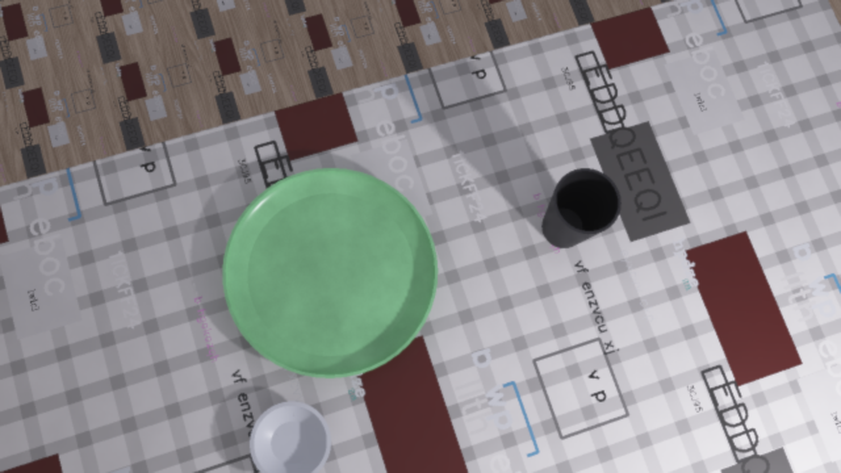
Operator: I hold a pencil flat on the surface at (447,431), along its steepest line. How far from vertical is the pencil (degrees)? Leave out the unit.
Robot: 90
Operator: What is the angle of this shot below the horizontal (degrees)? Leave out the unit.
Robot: 75
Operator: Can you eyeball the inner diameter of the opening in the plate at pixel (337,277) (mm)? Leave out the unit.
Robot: 220
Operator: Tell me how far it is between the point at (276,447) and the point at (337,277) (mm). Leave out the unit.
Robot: 185
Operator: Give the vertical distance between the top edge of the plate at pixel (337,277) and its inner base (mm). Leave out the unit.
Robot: 14
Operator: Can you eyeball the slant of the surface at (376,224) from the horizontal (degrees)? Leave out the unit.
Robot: 0
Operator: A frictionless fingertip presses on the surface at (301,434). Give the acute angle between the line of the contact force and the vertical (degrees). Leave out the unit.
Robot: 1
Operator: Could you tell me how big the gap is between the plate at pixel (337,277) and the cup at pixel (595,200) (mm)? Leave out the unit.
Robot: 121
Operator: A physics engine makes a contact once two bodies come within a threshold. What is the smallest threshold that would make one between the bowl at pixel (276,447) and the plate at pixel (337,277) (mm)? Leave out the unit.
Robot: 27
